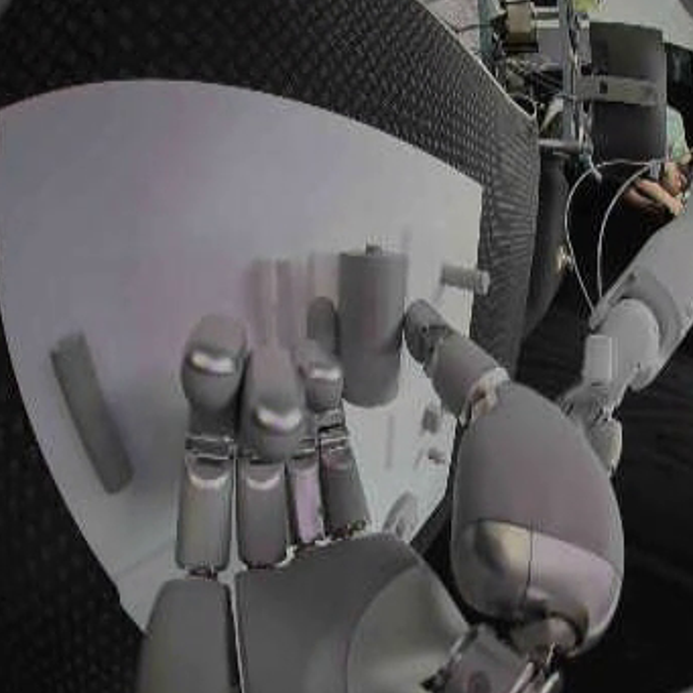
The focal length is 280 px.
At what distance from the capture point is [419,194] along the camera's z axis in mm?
204

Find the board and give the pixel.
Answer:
[118, 214]

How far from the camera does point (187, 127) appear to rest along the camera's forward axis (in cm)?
9.2

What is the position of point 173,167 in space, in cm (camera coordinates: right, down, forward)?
(-7.1, -5.9, 9.2)

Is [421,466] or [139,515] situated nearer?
[139,515]

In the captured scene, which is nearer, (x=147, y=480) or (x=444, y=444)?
(x=147, y=480)

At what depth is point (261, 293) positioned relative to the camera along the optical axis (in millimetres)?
132

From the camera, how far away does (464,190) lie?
0.840ft

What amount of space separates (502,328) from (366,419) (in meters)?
0.384

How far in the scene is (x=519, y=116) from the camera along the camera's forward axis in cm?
35.7

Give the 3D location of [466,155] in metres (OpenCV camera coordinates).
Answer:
(0.124, -0.168, 0.252)

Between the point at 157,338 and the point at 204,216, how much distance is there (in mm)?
45

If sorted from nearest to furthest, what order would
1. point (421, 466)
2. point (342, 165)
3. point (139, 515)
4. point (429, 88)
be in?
point (139, 515) < point (342, 165) < point (429, 88) < point (421, 466)

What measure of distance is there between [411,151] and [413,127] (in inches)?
0.71

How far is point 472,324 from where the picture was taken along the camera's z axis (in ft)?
1.110

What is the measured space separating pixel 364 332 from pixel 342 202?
0.067 metres

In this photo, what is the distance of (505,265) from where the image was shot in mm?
402

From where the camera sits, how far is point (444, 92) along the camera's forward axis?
20.5cm
